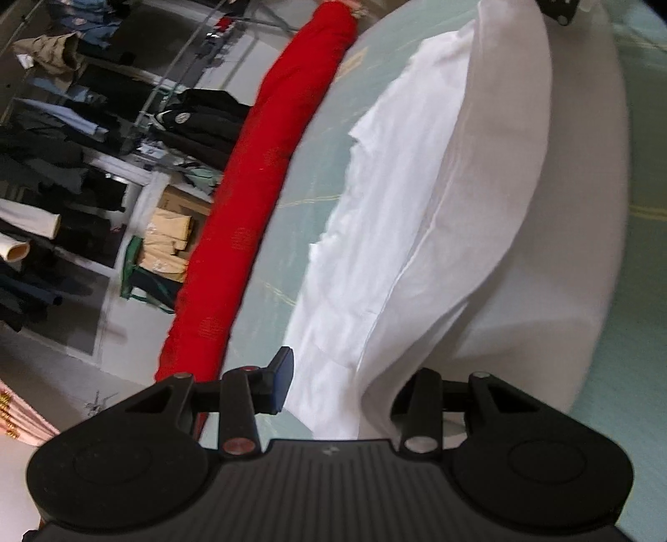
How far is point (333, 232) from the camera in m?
0.355

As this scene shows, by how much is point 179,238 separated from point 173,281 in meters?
0.240

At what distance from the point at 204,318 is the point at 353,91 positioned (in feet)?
1.751

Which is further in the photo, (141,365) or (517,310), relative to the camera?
(141,365)

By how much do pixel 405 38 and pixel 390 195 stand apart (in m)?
0.363

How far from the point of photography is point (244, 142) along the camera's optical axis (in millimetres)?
715

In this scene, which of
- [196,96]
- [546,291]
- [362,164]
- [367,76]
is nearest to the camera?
[546,291]

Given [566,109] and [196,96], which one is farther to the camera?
[196,96]

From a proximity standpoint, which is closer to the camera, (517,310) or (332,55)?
(517,310)

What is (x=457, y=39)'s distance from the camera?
259mm

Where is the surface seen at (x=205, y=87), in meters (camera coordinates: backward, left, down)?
(-1.920, 0.977, -1.491)

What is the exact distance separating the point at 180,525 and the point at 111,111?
8.803ft

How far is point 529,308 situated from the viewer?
5.43 inches

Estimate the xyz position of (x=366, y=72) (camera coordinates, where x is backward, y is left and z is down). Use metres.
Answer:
(-0.486, -0.064, -0.390)

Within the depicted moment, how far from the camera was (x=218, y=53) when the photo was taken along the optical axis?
6.189 feet

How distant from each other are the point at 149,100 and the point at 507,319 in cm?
194.8

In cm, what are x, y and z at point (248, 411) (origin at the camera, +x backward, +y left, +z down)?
(-7.5, 2.2, 3.4)

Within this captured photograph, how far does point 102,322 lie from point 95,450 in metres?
2.482

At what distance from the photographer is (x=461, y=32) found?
255mm

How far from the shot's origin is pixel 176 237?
1521 millimetres

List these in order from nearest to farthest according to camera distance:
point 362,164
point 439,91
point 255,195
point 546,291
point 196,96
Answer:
1. point 546,291
2. point 439,91
3. point 362,164
4. point 255,195
5. point 196,96

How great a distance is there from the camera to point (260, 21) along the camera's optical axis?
1.691 m

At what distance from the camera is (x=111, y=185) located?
1.841 meters
